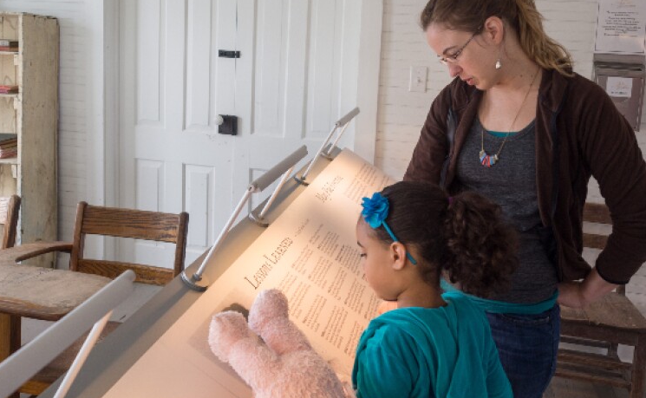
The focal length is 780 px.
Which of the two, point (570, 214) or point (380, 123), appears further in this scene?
point (380, 123)

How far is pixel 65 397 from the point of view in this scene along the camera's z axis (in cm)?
85

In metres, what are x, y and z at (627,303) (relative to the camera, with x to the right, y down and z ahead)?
(1.38, 0.47, 3.57)

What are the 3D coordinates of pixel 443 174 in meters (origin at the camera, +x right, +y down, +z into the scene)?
(0.26, -0.05, 1.69)

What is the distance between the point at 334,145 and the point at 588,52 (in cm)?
165

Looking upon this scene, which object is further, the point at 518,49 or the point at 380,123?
the point at 380,123

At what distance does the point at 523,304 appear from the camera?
1565mm

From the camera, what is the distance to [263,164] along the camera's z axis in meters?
4.42

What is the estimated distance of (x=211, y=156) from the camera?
4503 mm

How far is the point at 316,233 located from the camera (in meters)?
1.84

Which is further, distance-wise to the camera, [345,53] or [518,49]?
[345,53]

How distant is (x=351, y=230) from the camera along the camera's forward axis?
2.05 meters

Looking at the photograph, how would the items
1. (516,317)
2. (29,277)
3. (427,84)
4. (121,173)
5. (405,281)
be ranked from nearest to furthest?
(405,281) → (516,317) → (29,277) → (427,84) → (121,173)

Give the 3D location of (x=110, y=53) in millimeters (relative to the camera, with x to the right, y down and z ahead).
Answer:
(-1231, -844, 4511)

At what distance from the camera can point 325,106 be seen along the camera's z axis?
4.28 metres

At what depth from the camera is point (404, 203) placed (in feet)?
4.09

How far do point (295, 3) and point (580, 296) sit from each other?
9.68 ft

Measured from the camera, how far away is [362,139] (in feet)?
13.3

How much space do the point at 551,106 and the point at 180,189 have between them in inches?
131

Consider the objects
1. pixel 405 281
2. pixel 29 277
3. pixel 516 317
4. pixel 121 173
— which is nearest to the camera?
pixel 405 281

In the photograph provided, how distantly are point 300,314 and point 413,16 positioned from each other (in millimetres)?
2810

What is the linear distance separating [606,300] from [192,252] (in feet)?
7.59

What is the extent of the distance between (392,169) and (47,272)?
2016 millimetres
